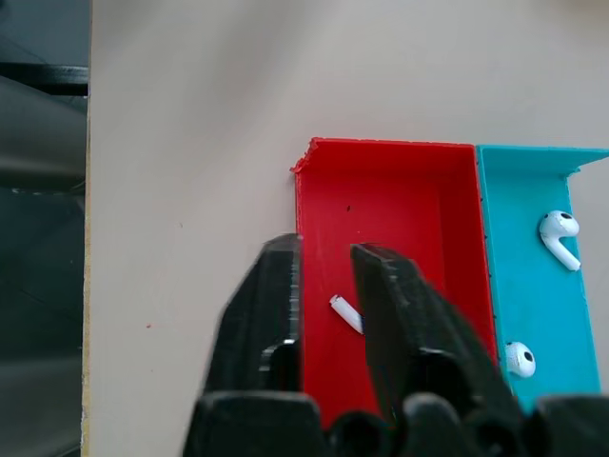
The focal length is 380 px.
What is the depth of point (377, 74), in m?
0.197
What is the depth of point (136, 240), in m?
0.167
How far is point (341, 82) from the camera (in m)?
0.193
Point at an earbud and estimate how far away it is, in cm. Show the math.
Position in the image: (520, 361)
Endpoints: (519, 342), (522, 377)
Size in the image = sqrt((522 - 519)^2 + (377 - 342)^2) = 35 px
Real size: about 1.5 cm
Distance = focal length * real size / size in the image = 380 * 1.5 / 35 = 16.3 cm
